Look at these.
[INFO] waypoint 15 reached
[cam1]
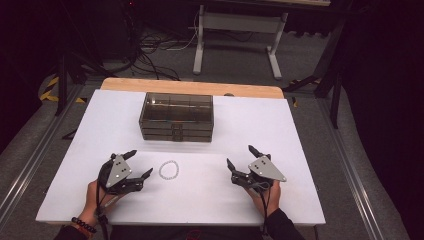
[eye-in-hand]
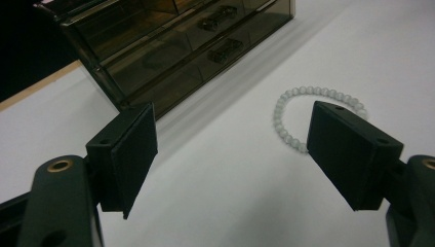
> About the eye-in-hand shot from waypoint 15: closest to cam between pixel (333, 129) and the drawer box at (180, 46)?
Pixel (333, 129).
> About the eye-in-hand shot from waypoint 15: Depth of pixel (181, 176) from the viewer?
15.9 centimeters.
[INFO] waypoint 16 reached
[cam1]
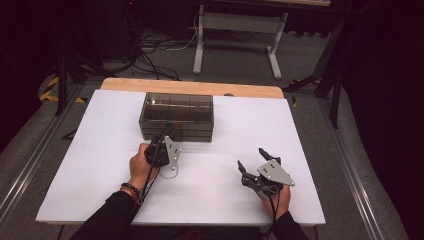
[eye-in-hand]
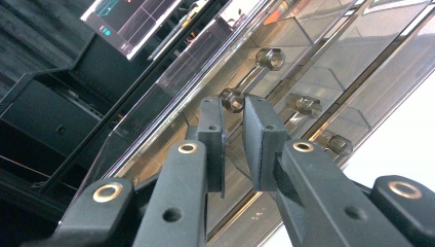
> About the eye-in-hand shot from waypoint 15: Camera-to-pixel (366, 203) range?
7.7 centimeters.
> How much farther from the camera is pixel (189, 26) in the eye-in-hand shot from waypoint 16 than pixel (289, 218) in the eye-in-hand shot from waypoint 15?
93.2 centimeters.
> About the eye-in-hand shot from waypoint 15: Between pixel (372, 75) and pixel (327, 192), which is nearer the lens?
Pixel (327, 192).
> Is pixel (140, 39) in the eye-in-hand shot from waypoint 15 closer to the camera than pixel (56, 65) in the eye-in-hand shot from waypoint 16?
Yes.
